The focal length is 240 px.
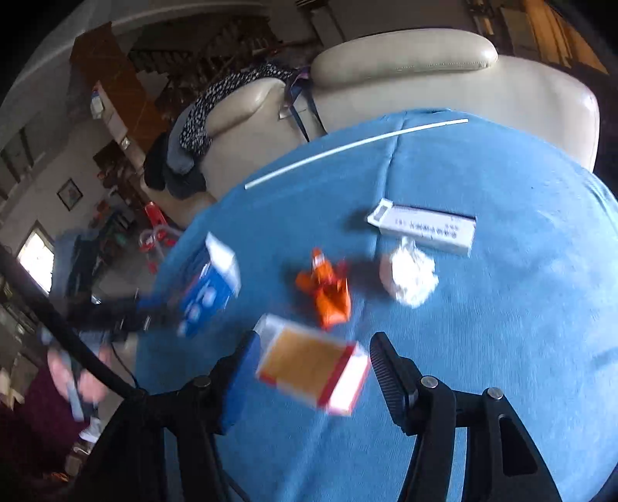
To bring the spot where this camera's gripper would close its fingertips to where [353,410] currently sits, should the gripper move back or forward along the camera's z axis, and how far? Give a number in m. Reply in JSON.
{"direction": "forward", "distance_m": 0.022}

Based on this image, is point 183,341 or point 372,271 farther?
point 183,341

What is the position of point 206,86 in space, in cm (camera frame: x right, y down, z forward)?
(-132.7, -231.2, 206.2)

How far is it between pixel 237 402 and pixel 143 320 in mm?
150

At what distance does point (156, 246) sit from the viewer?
1.61 meters

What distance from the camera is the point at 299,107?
601mm

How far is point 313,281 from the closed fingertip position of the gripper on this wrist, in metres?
0.09

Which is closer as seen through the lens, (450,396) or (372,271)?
(450,396)

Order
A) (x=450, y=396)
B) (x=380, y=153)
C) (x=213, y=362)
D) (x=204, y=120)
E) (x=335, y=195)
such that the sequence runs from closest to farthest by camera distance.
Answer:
(x=450, y=396) → (x=213, y=362) → (x=335, y=195) → (x=380, y=153) → (x=204, y=120)

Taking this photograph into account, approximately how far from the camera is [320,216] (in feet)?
1.05

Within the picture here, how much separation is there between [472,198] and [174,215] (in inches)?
79.01

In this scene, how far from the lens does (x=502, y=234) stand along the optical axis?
18.8cm

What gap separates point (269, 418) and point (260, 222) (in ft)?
0.96

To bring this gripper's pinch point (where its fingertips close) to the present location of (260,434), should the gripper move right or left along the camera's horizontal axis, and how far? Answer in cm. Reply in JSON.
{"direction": "left", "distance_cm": 4.4}

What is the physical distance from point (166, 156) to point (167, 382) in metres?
1.06

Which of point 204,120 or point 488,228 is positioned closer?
point 488,228

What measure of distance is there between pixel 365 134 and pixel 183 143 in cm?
70.0

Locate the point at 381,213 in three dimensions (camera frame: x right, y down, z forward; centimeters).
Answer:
(7.5, -6.4, 25.0)

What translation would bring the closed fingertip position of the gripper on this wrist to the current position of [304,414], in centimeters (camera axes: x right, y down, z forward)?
(-0.8, 7.4, 3.2)

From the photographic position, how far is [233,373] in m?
0.08

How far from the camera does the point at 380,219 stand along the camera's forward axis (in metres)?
0.24

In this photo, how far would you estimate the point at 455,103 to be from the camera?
1.319 feet

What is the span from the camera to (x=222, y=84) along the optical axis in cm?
64.1

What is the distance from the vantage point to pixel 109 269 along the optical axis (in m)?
3.02

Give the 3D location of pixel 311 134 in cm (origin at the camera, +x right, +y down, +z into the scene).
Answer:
(-0.7, -43.7, 66.3)

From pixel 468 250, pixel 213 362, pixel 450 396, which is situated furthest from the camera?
pixel 213 362

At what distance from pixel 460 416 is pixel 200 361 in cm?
25.3
